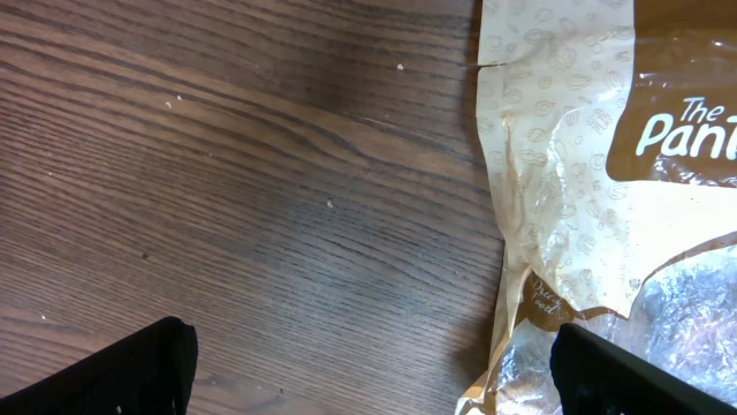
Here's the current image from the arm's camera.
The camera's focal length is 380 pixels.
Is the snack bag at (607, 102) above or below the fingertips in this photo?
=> The snack bag at (607, 102) appears above the fingertips in the photo.
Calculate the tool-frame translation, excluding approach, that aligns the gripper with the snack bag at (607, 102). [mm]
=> The in-plane displacement from the gripper axis to the snack bag at (607, 102) amounts to 72 mm right and 52 mm up.
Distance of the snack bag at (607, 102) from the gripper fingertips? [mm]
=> The snack bag at (607, 102) is located 99 mm from the end effector's fingertips.
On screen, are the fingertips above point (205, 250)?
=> No.
